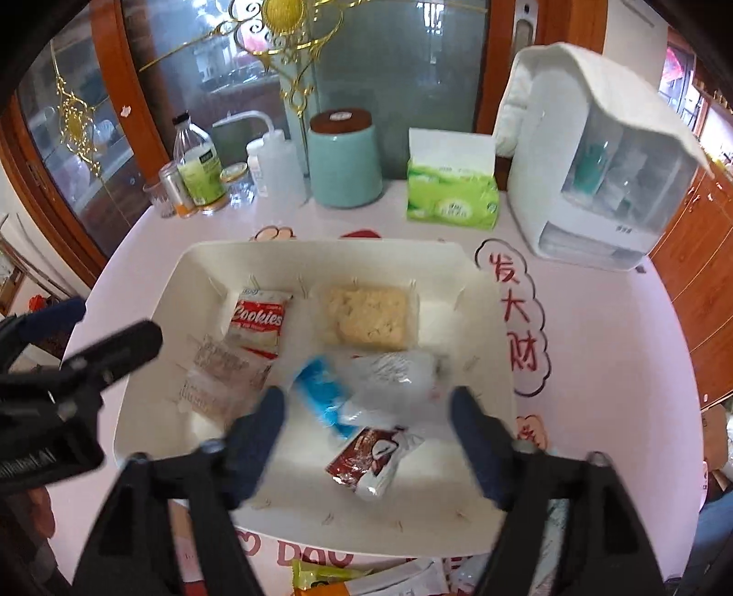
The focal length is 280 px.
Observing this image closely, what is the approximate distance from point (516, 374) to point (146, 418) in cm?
37.5

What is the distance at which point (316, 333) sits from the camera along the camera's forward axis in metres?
0.29

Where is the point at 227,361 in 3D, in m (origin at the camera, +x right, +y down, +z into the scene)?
(-0.128, 0.043, 0.233)

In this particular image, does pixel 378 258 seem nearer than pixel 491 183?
Yes

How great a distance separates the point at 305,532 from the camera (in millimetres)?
144

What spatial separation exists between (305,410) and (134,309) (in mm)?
336

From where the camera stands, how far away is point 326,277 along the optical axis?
288 millimetres

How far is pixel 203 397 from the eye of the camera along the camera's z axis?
21.7 centimetres

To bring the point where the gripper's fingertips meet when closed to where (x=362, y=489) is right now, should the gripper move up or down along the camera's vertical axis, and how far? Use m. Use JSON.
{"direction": "down", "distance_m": 0.107}

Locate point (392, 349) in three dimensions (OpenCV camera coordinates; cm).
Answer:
(2.5, 3.3, 26.9)

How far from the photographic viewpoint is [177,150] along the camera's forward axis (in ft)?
1.07

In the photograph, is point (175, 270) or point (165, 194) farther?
point (165, 194)

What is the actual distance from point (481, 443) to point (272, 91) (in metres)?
0.52

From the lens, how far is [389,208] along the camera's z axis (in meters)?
0.40

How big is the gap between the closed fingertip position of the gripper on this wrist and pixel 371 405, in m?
0.07

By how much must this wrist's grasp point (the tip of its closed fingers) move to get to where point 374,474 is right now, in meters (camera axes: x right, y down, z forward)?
(0.005, 0.093, 0.073)

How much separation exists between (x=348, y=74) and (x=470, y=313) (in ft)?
1.30

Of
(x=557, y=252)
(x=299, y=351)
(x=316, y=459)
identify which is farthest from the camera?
(x=557, y=252)

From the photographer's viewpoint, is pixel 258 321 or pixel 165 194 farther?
pixel 165 194

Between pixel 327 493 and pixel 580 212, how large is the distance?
0.40m

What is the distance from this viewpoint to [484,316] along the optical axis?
0.758 feet

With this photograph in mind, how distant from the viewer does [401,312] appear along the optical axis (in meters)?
0.28

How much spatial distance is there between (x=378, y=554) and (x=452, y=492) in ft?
0.37

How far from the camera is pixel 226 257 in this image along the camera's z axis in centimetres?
27.4

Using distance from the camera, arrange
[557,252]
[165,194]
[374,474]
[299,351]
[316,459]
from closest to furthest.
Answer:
[374,474], [316,459], [299,351], [557,252], [165,194]

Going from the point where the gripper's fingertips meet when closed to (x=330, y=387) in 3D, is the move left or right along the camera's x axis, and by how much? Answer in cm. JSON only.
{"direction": "left", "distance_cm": 2.9}

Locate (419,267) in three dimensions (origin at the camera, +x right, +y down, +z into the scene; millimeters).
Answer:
(50, -46, 264)
